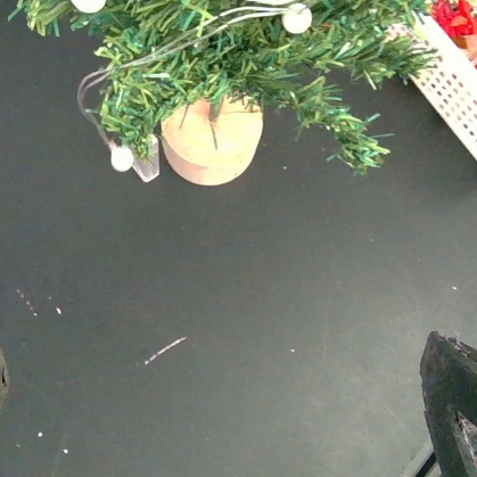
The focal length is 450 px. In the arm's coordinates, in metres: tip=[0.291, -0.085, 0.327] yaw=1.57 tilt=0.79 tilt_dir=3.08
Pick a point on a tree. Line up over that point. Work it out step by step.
Tree: at (235, 22)
Spot straight below the gripper: (195, 362)
Gap right in the picture ~ 0.012 m
Gap up in the picture ~ 0.155 m
Picture right, in the arm's axes = (cos(yaw), sin(yaw)) = (cos(1.57), sin(1.57)) = (0.001, 1.000)
Picture up, in the arm's axes = (-sin(yaw), cos(yaw)) = (-1.000, 0.001)
Move = gap right * picture right + gap up * picture up = 0.012 * (0.001, 1.000) + 0.155 * (-1.000, 0.001) = (-0.155, 0.012) m
Goal = tip + move = (0.291, -0.085) + (-0.155, 0.012) = (0.136, -0.073) m
Distance to move = sqrt((-0.155)**2 + 0.012**2) = 0.155 m
Lined up already (within 0.02 m)? 0.155 >= 0.02, so no
